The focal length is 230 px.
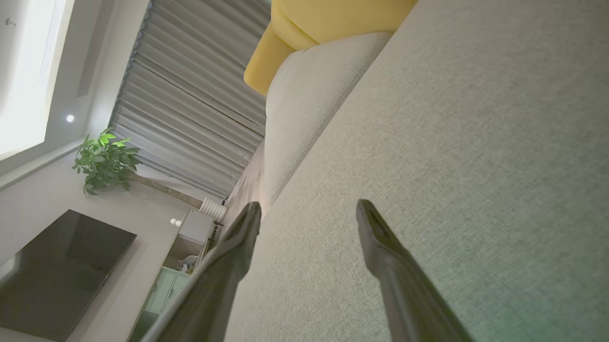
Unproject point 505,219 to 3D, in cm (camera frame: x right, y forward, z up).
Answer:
(10.9, 12.5, -1.6)

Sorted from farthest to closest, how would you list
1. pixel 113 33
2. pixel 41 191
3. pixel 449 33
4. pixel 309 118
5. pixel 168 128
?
pixel 168 128, pixel 113 33, pixel 41 191, pixel 309 118, pixel 449 33

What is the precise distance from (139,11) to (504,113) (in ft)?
13.155

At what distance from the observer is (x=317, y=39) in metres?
1.326

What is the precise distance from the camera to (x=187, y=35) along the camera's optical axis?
10.104ft

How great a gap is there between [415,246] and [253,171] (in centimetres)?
319.8

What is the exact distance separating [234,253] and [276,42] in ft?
9.432

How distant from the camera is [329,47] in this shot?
826mm

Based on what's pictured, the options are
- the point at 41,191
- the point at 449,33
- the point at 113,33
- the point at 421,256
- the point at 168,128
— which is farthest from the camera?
the point at 168,128

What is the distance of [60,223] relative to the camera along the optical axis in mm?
2247

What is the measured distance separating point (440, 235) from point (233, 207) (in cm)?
333.8

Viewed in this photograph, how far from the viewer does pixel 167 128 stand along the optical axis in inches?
142.54

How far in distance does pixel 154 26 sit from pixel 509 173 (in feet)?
13.518

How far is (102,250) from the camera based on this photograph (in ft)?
7.583

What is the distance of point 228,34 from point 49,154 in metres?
2.755

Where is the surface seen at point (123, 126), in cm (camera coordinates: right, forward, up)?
(-275.0, 350.9, 97.2)

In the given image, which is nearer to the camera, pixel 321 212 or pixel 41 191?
pixel 321 212

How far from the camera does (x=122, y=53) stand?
2.944 meters

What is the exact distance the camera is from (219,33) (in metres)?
3.127

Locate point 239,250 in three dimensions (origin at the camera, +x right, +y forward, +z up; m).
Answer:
(-0.023, 0.083, -0.021)

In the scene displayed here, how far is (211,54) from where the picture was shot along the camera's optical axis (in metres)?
3.232

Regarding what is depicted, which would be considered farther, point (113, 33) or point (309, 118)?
point (113, 33)
